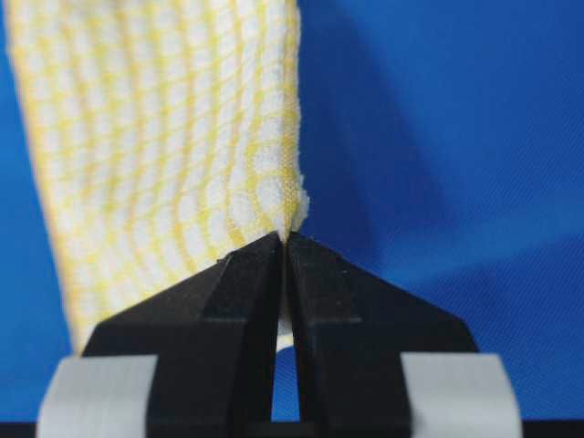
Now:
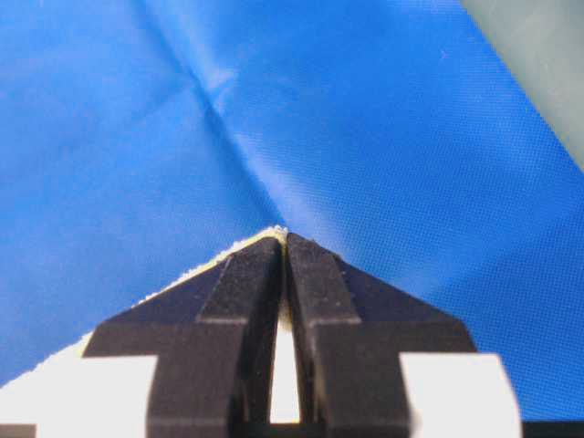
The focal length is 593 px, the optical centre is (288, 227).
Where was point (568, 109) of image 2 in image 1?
out of view
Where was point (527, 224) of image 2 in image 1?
out of view
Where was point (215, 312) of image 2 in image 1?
on the gripper
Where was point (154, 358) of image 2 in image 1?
on the gripper
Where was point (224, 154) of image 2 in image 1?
out of view
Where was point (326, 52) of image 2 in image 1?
out of view
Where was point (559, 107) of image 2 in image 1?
out of view
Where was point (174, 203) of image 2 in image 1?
out of view
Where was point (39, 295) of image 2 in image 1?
out of view
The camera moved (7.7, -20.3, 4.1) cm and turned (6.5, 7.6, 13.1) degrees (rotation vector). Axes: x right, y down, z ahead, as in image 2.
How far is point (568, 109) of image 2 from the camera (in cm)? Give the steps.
In image 1: out of view, so can't triangulate
Estimated depth ~ 25.7 cm
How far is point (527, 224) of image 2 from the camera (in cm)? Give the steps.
In image 1: out of view, so can't triangulate
Estimated depth ~ 25.6 cm
